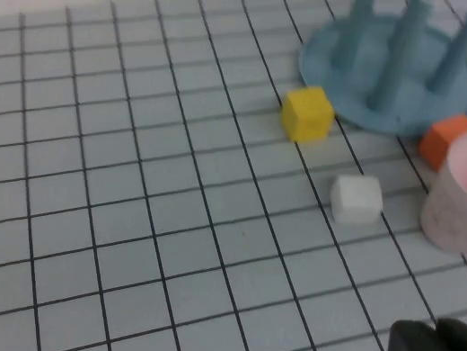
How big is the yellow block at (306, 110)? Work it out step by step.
Real span ≈ 4.7 cm
Endpoints: (302, 88), (312, 139)
Apparent span = √((312 - 302)² + (139 - 88)²) = 52 px
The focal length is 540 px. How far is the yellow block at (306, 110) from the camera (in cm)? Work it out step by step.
Depth = focal length × real span / apparent span = 540 × 4.7 / 52 = 48.8 cm
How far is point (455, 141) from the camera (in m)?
0.421
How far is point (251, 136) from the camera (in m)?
0.527
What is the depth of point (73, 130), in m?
0.531
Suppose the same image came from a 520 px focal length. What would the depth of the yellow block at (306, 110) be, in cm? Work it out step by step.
Depth = focal length × real span / apparent span = 520 × 4.7 / 52 = 47.0 cm
